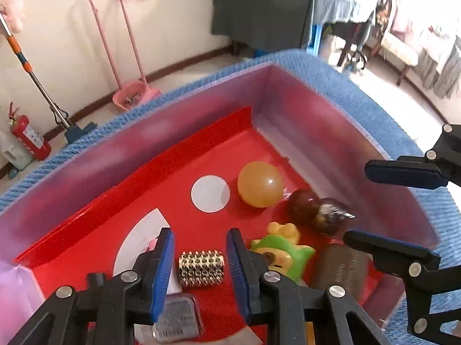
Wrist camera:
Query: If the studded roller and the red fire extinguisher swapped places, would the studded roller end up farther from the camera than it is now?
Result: yes
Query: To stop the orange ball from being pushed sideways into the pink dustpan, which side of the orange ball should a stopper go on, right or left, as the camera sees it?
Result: left
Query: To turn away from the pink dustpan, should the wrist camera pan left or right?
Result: right
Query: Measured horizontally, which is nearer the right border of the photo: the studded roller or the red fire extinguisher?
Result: the studded roller
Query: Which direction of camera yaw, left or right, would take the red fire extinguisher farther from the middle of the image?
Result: right
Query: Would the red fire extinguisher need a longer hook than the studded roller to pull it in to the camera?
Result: yes
